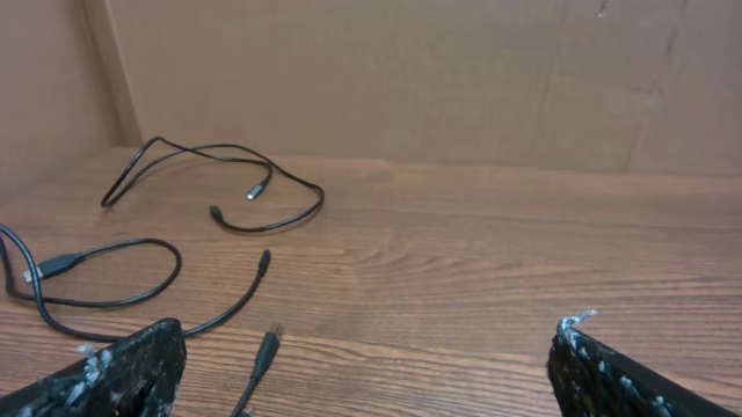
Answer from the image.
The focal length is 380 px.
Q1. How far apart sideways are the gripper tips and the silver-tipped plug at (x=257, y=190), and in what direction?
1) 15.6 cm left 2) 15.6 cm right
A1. 1

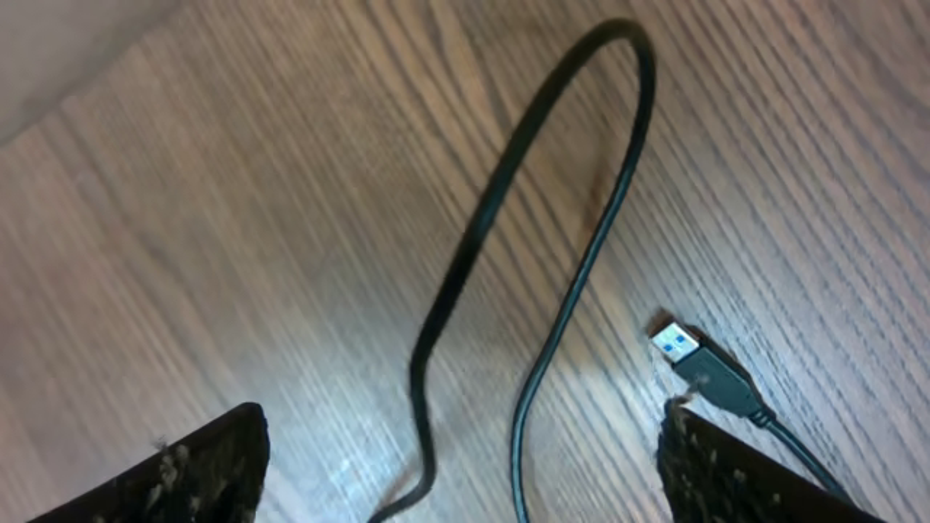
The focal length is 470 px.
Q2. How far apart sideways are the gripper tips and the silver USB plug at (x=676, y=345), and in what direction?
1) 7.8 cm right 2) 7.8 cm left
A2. 1

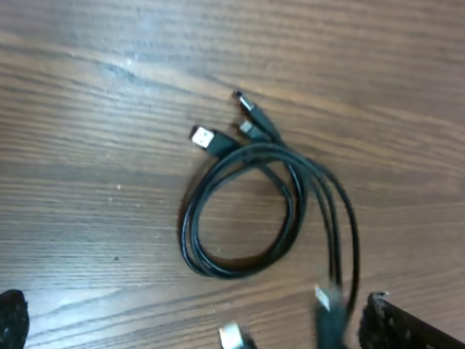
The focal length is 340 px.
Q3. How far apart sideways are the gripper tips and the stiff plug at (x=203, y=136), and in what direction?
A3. 0.4 cm right

